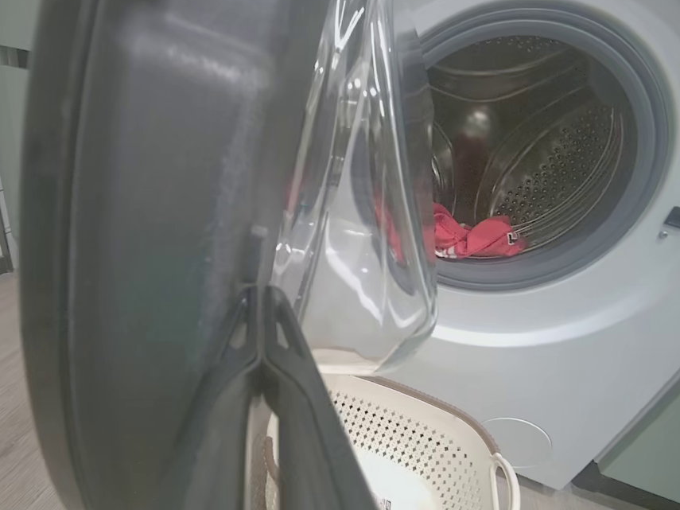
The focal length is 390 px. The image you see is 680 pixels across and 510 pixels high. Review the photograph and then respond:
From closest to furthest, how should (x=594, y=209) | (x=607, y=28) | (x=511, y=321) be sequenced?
(x=607, y=28) → (x=594, y=209) → (x=511, y=321)

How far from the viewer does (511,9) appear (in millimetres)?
449

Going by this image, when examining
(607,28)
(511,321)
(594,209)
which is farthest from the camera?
(511,321)

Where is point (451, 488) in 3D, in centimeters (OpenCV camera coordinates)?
(17.0, 35.7, 60.7)

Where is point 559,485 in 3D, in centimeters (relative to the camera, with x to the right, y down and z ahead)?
(36.5, 38.5, 68.0)

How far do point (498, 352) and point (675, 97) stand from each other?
0.36m

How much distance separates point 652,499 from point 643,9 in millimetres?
713

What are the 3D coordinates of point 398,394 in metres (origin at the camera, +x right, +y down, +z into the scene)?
(0.091, 0.219, 0.627)

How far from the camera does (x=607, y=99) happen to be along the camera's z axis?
48.6 centimetres

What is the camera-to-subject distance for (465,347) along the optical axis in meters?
0.61

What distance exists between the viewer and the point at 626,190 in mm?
499

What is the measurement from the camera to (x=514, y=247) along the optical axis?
24.30 inches

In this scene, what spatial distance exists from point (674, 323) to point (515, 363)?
0.19 meters

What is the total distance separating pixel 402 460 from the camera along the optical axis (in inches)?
25.96

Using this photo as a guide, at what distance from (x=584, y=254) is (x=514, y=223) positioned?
0.359 ft

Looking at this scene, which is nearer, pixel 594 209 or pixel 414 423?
pixel 594 209

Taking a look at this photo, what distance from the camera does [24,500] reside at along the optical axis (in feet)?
1.48

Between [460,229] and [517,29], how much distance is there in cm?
27.7

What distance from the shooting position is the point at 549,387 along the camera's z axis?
23.81 inches

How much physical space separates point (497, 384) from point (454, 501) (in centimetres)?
18.7

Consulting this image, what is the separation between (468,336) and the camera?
2.014 feet

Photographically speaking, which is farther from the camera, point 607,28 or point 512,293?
point 512,293
